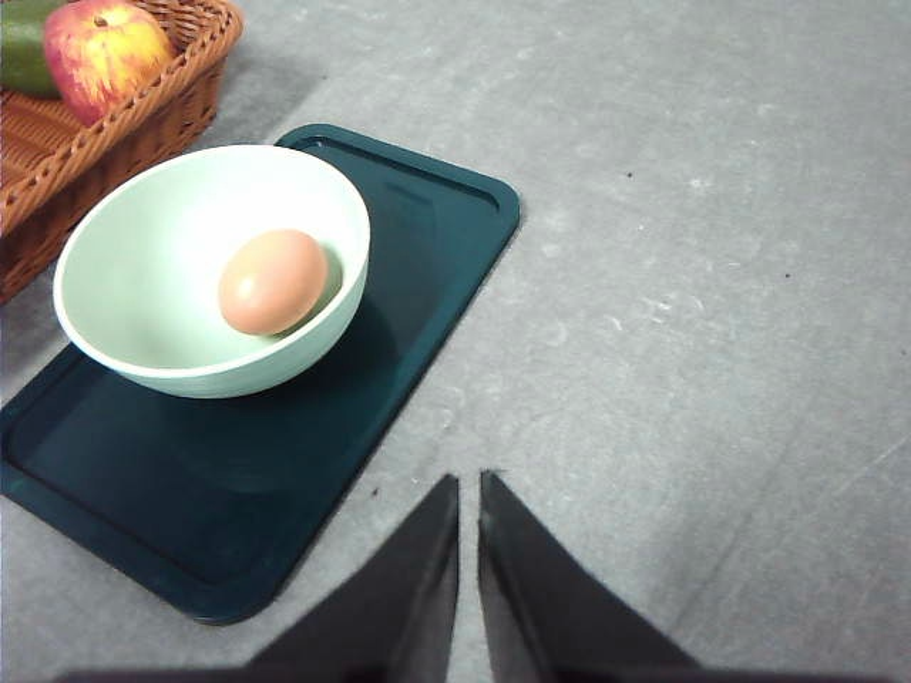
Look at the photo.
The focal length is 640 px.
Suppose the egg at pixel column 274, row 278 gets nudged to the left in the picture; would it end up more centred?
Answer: no
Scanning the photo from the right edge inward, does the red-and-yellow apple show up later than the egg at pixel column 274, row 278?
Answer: yes
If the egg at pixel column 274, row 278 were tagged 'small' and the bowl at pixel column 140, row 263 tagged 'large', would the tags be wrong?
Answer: no
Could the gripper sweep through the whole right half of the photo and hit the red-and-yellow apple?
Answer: no
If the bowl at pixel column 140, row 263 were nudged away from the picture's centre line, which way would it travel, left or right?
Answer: left
